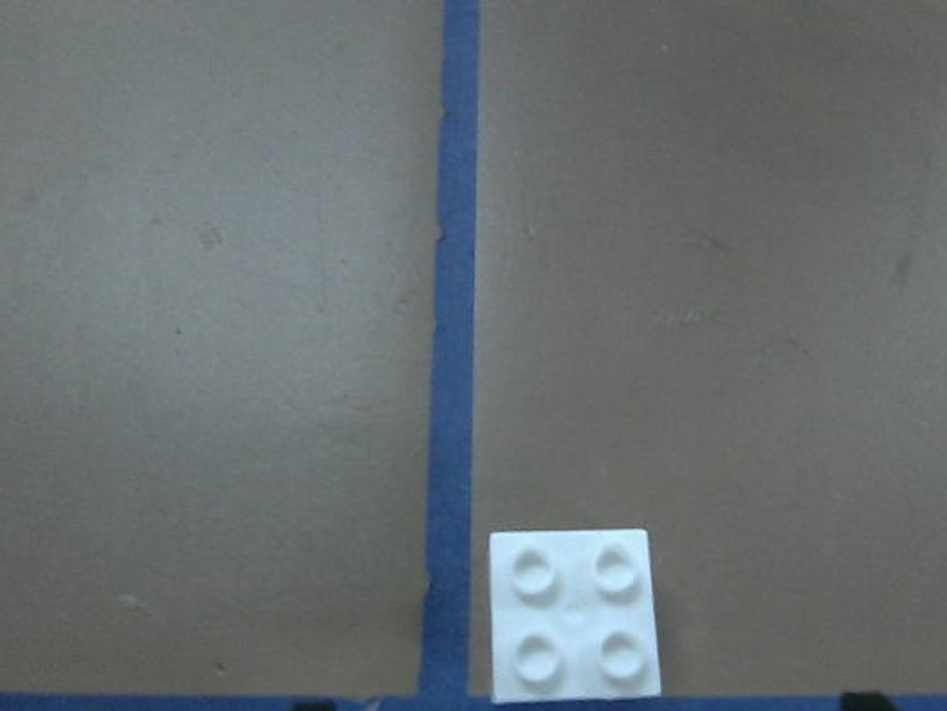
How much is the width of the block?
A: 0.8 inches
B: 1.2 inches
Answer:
B
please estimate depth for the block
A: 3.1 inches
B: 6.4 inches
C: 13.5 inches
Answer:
B
